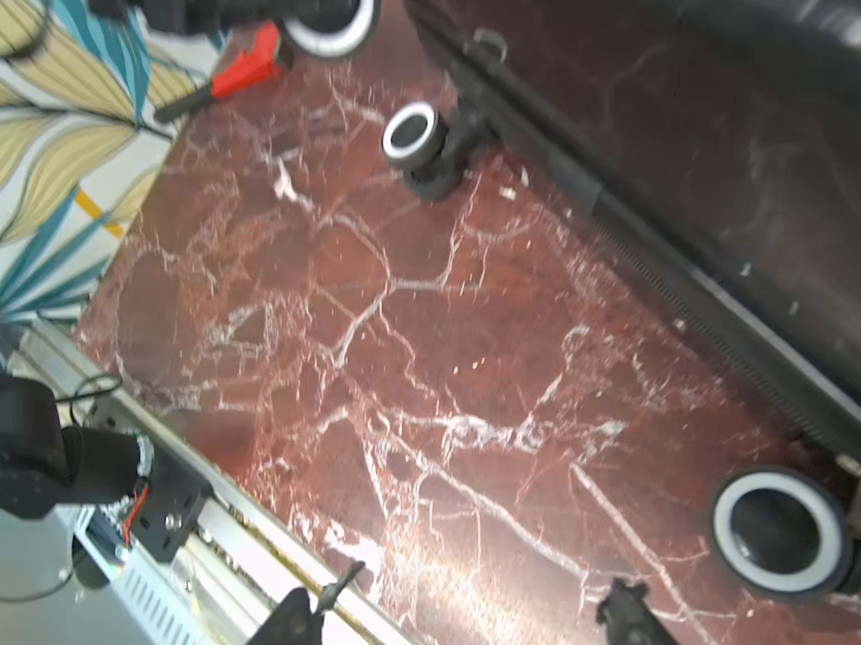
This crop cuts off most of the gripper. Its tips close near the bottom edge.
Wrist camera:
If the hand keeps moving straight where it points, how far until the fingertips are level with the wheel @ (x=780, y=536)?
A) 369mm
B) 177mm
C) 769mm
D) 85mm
D
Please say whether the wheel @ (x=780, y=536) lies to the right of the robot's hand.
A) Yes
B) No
A
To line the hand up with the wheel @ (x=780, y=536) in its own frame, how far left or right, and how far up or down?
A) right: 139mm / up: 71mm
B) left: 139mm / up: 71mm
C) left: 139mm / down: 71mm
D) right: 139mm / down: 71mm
D
